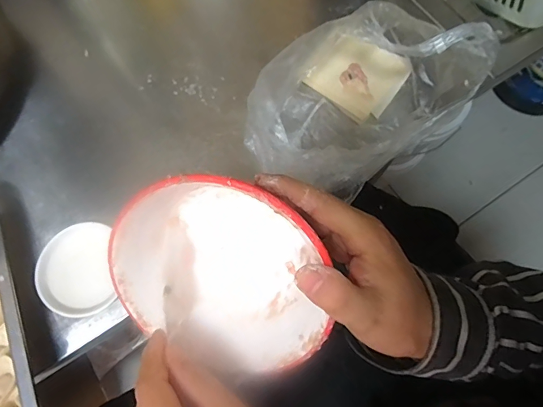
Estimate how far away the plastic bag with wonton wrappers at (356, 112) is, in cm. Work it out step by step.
Endpoints: (276, 174), (479, 22)
True span ≈ 26.3 cm
Span in pixels = √((479 - 276)² + (174 - 22)²) = 254 px
Focal length ≈ 420 px
Depth = focal length · true span / span in pixels = 420 · 26.3 / 254 = 43.5 cm
